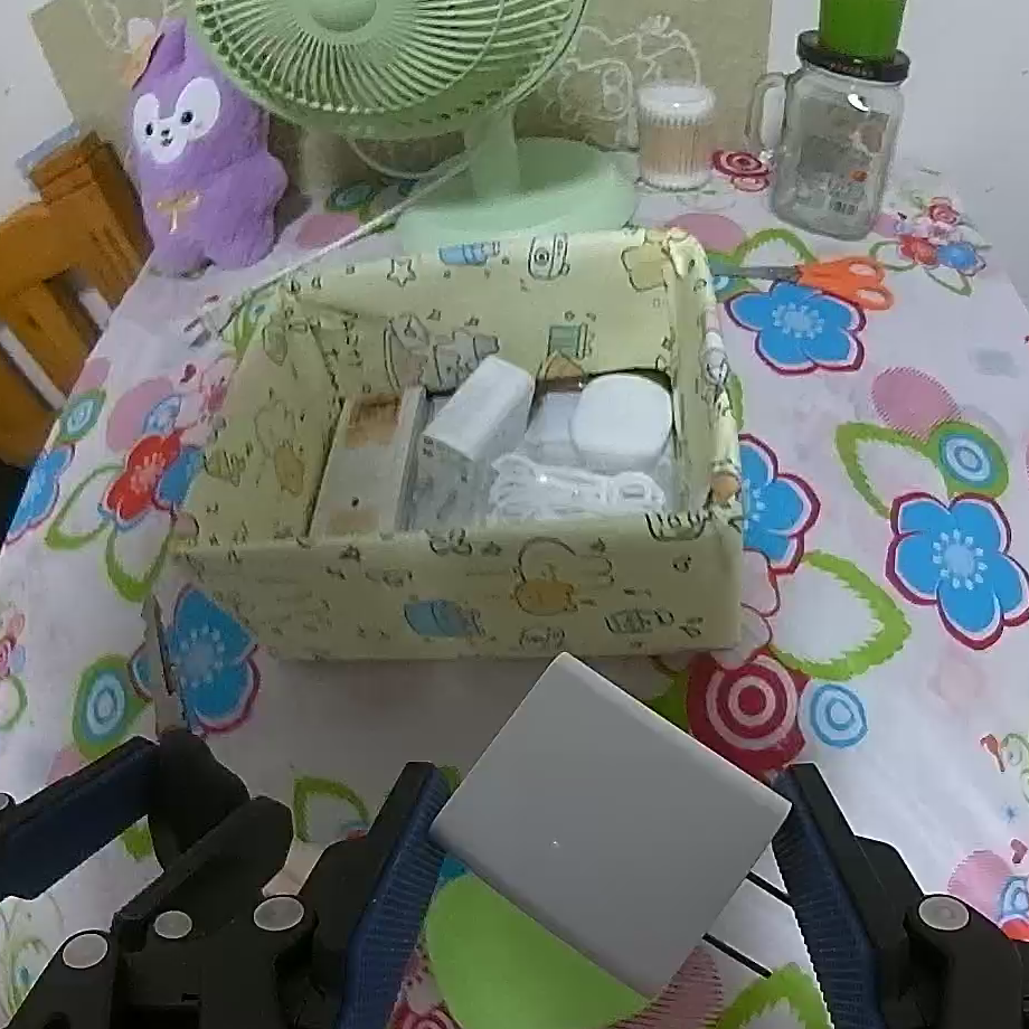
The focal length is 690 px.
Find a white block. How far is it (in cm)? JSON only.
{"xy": [594, 815], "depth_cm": 10.1}
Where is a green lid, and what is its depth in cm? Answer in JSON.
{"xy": [874, 38], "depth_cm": 27.8}
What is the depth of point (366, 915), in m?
0.075
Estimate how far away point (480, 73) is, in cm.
26.0
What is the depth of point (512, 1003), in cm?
22.0
